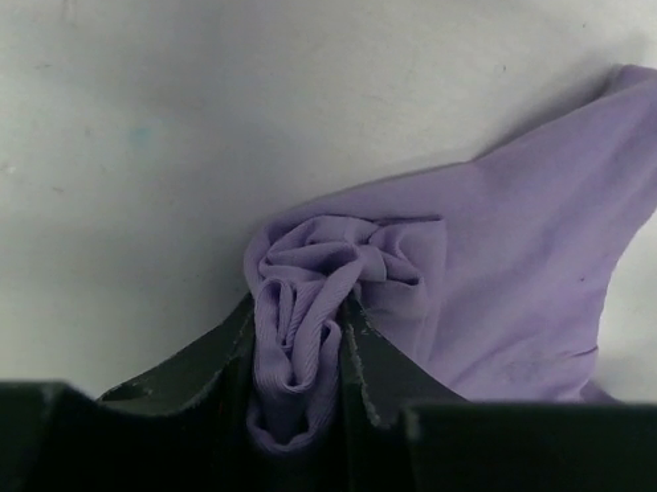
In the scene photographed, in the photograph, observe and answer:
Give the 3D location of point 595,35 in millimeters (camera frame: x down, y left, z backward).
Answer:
(-69, -87, -167)

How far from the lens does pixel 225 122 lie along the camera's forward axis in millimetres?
129

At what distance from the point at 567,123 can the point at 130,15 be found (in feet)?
0.429

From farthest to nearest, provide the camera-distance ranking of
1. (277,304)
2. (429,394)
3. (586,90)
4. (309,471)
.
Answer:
(586,90)
(277,304)
(309,471)
(429,394)

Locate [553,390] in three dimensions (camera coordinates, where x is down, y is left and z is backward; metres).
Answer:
(0.065, -0.100, -0.231)

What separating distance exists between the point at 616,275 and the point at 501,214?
10.0 centimetres

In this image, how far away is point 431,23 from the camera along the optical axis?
0.141 metres

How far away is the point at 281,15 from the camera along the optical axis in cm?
12.3

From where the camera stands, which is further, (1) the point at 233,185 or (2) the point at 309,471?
(1) the point at 233,185

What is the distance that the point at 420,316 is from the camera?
16.8 cm

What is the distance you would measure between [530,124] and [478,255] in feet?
0.155

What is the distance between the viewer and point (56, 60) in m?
0.108

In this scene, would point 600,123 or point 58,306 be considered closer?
point 58,306

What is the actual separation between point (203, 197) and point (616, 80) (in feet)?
0.465

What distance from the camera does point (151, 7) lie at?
0.365 ft

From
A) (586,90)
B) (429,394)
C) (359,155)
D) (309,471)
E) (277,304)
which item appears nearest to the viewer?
(429,394)

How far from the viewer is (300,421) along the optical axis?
110 millimetres

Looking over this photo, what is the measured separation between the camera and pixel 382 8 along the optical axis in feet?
0.437

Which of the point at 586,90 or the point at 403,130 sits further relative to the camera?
the point at 586,90

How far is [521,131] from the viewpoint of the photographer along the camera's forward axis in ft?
0.564

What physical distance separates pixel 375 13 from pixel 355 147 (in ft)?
0.117

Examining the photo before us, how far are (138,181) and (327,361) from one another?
2.50 inches

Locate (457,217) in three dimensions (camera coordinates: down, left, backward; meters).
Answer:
(-0.009, -0.042, -0.168)
